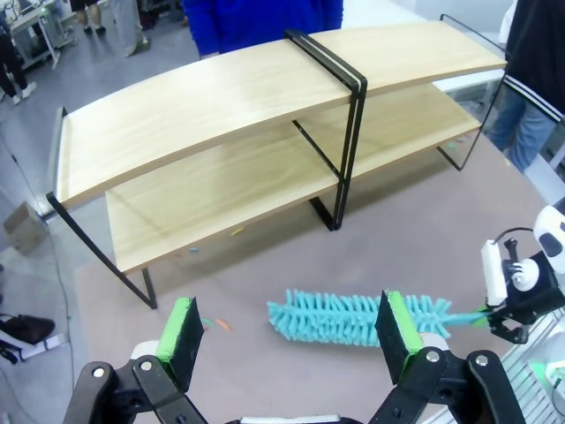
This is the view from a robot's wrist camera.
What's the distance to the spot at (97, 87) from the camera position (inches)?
In this image, the depth of the spot at (97, 87) is roughly 95 in.
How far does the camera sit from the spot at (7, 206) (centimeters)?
Looking through the camera, the spot at (7, 206) is about 170 cm away.
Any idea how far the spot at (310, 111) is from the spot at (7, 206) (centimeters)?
The distance separating the spot at (310, 111) and the spot at (7, 206) is roughly 241 cm.
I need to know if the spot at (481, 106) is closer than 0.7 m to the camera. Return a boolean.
False
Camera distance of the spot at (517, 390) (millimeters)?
Looking through the camera, the spot at (517, 390) is about 454 mm away.
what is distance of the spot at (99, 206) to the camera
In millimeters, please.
The z-distance from the camera to the spot at (99, 206) is 1599 mm.
